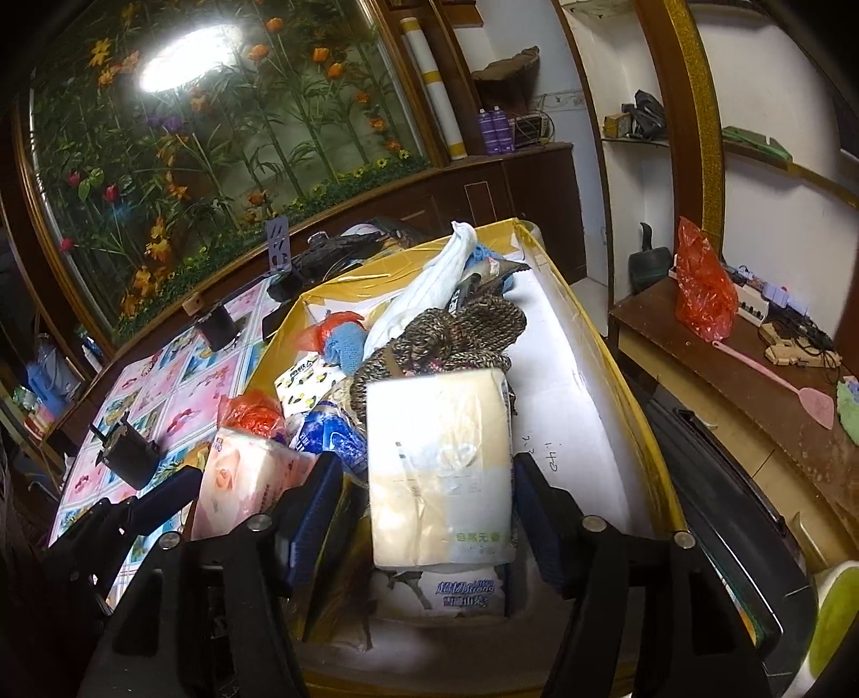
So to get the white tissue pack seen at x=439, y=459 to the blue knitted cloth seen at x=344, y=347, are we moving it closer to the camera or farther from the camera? farther
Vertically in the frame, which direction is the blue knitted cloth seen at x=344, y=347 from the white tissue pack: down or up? up
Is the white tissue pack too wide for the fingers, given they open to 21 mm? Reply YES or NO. YES
